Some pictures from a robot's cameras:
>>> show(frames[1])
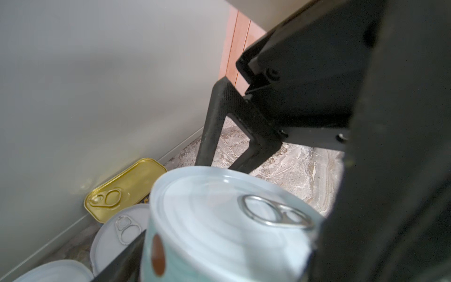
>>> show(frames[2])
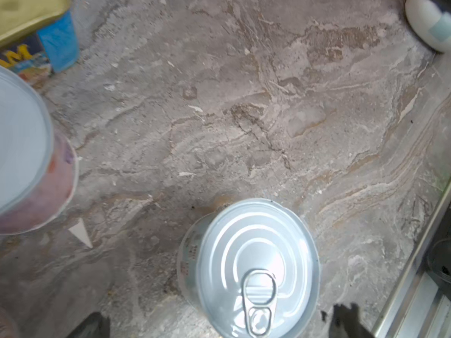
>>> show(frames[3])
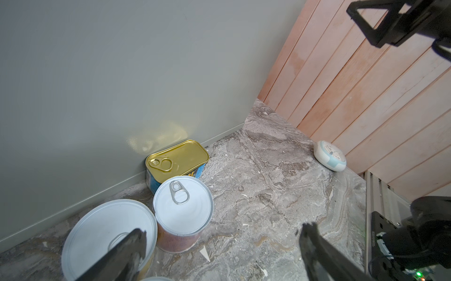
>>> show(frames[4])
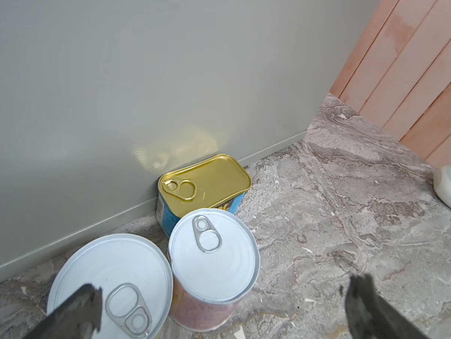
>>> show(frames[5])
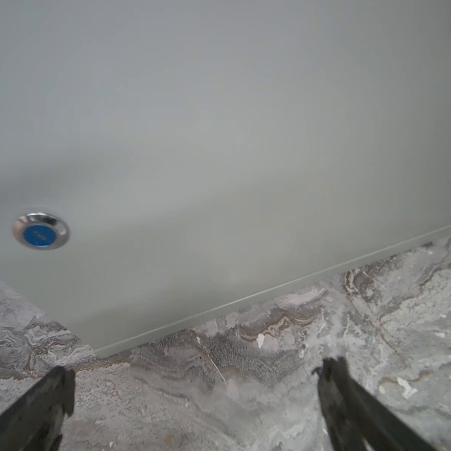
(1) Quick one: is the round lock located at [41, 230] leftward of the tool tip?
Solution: yes
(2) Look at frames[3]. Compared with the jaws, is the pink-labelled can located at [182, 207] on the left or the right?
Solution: left
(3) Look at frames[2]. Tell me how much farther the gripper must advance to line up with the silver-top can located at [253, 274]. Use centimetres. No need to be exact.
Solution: approximately 4 cm
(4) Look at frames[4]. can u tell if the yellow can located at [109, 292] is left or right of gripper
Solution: left
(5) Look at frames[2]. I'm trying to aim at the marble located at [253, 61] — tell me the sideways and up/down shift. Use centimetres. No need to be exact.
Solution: right: 4 cm, then up: 7 cm
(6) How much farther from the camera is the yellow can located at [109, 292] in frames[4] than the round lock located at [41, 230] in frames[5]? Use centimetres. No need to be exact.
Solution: 3 cm
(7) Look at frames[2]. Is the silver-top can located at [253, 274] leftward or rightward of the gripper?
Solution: right
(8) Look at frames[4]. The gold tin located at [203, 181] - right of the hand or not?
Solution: no
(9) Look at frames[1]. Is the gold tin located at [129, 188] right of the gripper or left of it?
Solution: left
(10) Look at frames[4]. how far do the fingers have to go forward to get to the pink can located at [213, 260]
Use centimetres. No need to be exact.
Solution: approximately 8 cm
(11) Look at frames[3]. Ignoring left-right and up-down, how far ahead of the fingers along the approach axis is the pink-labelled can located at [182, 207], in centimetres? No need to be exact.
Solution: approximately 8 cm
